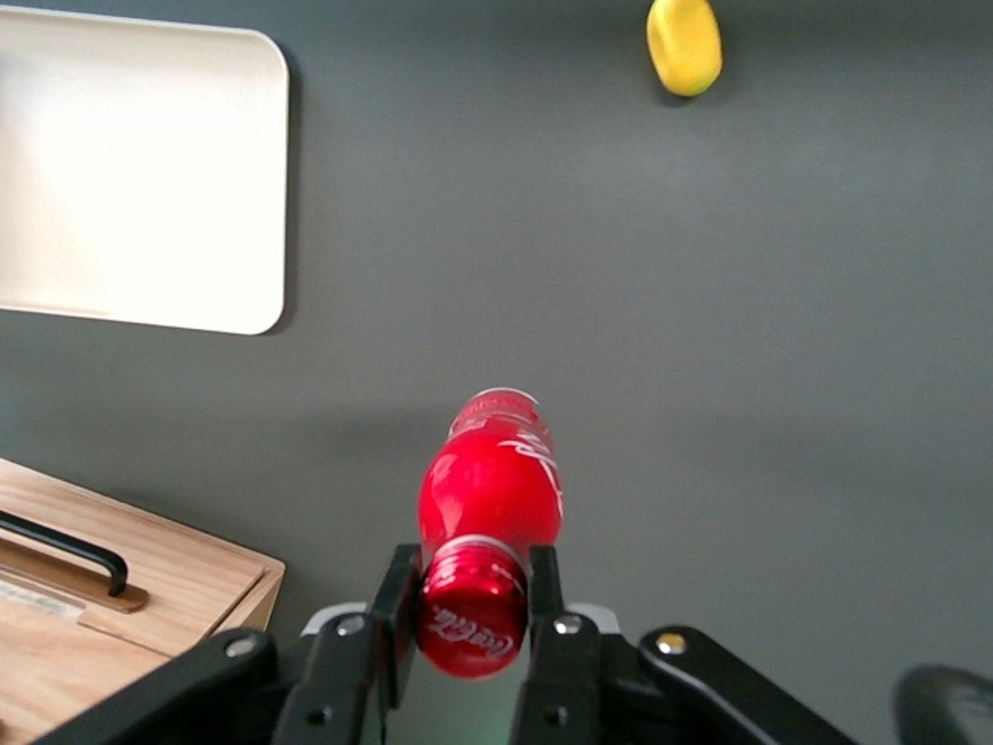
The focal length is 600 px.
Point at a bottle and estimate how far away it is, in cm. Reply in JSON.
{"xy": [491, 492], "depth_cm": 17.8}
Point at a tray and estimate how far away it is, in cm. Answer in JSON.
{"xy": [143, 128], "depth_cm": 53.1}
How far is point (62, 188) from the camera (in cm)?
54.3
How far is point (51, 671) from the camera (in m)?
0.431
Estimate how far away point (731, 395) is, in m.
0.566
